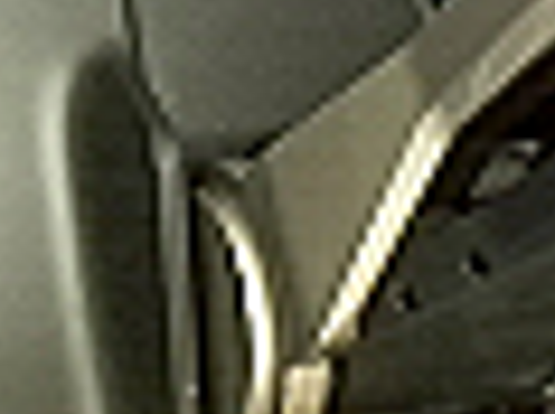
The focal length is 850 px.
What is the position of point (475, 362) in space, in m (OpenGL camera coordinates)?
(0.082, -0.064, -0.340)

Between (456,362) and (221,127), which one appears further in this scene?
(221,127)

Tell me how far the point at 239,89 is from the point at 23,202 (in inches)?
5.12

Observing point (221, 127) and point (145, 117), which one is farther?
point (221, 127)

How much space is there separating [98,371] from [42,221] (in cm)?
6.6

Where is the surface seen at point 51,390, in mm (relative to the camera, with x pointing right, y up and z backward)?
(-93, -76, -347)

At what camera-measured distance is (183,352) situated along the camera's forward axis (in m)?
0.337

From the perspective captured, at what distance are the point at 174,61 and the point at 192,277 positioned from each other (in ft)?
0.415

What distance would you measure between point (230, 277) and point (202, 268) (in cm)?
2.5

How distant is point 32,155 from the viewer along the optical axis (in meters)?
0.355

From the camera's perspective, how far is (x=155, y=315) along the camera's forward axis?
344 mm

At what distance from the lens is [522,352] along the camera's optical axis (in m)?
0.353

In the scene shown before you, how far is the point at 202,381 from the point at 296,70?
0.180 m

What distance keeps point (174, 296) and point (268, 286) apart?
50 mm

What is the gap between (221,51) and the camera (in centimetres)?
43.1

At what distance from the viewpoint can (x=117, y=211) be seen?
0.349 m

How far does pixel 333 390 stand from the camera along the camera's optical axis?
30.7 cm

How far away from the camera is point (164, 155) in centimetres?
33.5

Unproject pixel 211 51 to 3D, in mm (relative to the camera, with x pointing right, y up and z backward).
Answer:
(-32, 75, -429)

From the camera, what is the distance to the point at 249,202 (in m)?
0.316
